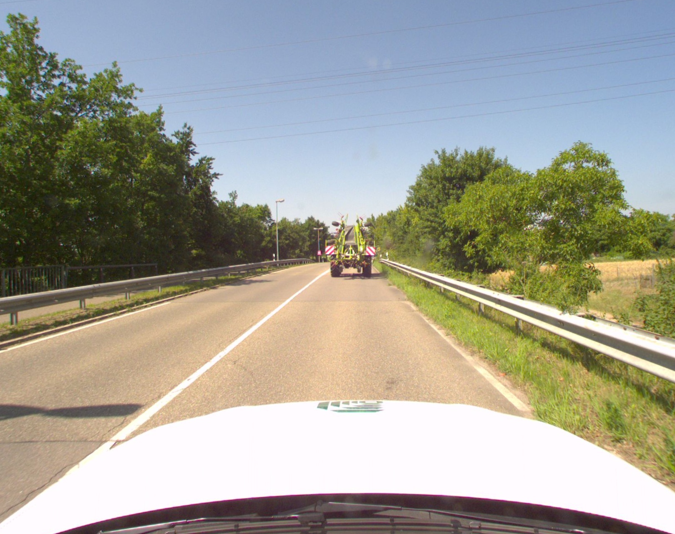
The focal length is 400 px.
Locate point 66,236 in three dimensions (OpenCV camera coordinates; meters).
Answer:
(-11.07, -1.27, 16.76)

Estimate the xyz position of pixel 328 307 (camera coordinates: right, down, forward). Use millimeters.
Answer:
(-212, 1057, 10873)

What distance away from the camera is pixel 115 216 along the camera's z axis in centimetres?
1837

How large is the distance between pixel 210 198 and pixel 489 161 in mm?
21185

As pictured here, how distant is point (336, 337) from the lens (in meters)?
7.14

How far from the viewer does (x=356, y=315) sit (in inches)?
375

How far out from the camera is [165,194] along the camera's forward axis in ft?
78.5

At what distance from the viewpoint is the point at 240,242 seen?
42.4m

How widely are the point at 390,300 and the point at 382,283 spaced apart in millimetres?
6256

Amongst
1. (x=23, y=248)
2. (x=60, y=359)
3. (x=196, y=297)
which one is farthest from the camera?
(x=23, y=248)

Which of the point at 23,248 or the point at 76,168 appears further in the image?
the point at 76,168

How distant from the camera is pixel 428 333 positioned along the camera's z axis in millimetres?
7256

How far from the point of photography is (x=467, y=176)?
2012 cm

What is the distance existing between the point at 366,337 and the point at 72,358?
444cm

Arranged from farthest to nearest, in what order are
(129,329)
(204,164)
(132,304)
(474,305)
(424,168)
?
(204,164) → (424,168) → (132,304) → (474,305) → (129,329)

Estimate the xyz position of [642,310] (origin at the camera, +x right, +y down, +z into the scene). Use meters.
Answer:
(5.23, 0.73, 6.87)

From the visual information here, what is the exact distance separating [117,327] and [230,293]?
6.33 meters

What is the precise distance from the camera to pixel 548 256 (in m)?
14.5

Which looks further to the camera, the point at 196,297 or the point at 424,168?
the point at 424,168

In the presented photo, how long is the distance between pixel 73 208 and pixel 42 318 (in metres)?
7.28

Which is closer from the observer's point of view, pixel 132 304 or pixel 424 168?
pixel 132 304

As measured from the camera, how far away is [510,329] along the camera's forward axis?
6787 millimetres

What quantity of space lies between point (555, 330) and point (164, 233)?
1007 inches
